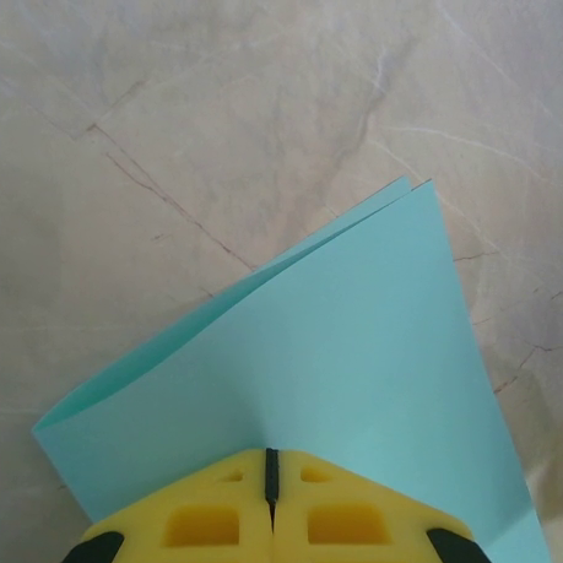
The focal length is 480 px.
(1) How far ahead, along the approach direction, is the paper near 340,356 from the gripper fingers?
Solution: 1.9cm
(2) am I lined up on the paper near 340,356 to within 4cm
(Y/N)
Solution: Y
